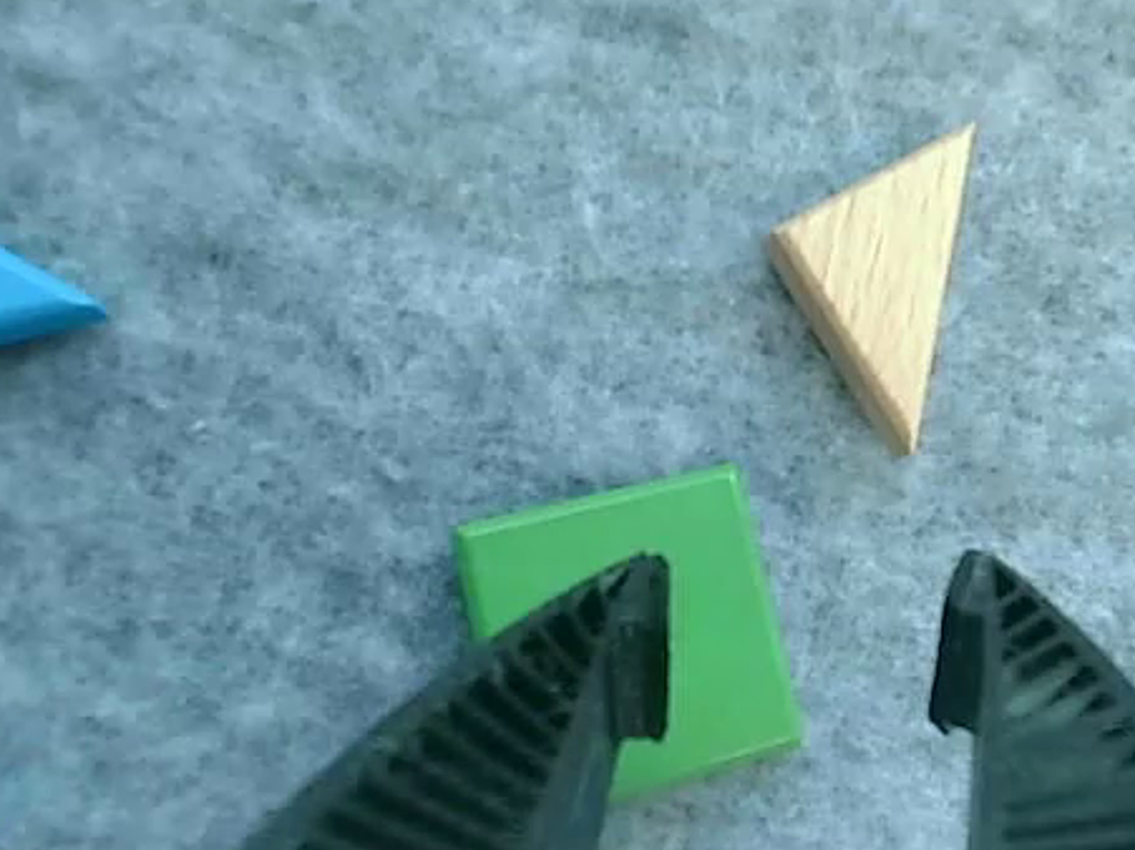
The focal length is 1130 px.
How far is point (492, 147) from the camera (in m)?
0.152
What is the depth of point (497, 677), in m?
0.101
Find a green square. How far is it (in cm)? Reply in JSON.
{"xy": [721, 642], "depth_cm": 13.7}
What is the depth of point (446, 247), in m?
0.148
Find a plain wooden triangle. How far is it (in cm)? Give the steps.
Location: (887, 275)
Edges: (774, 259), (945, 291)
Span in pixels = sqrt((945 - 774)^2 + (291 - 259)^2) = 174 px
Actual span: about 2.3 cm
Depth = focal length * actual span / span in pixels = 1130 * 2.3 / 174 = 14.9 cm
